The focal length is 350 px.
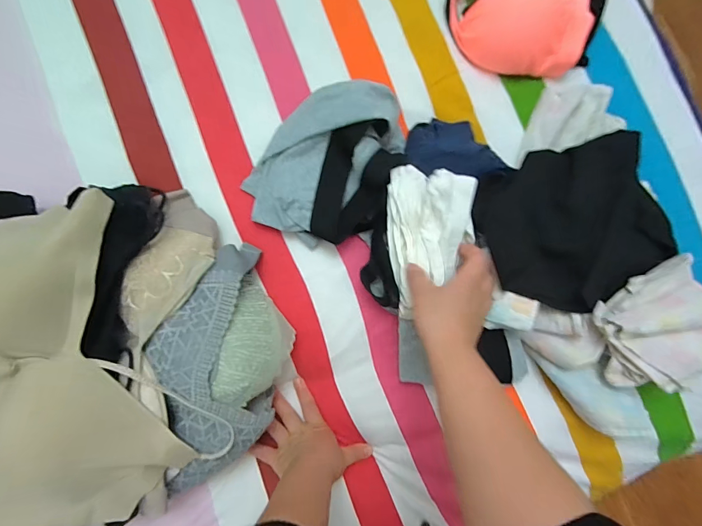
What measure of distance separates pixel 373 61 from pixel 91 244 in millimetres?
396

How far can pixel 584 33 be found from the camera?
427 mm

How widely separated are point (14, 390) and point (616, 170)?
630 millimetres

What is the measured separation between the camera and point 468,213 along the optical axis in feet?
1.27

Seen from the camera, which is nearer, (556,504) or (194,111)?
(556,504)

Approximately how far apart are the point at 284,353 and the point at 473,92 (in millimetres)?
422

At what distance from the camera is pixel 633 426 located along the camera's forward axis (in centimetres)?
39.7

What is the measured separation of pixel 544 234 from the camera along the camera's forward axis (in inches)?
15.55

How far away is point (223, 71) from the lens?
0.46 meters

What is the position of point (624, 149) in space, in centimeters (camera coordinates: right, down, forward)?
(29.4, -12.2, 38.1)

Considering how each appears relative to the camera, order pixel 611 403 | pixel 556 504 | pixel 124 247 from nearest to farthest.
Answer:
pixel 556 504, pixel 124 247, pixel 611 403

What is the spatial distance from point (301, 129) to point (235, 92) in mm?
121

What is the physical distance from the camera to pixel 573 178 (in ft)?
1.28

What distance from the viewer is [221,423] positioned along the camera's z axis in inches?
14.47

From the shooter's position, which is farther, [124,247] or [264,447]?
[264,447]

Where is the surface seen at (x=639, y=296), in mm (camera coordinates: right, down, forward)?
(319, 38, 393)

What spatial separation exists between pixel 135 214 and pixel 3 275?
12.3 cm

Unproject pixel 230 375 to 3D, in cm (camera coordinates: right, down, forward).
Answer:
(-12.5, 11.6, 36.7)

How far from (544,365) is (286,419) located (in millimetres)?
332

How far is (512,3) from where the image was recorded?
0.42 metres

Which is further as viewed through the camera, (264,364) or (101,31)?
(101,31)

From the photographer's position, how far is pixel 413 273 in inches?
15.10

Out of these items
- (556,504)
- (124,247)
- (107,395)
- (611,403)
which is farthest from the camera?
(611,403)
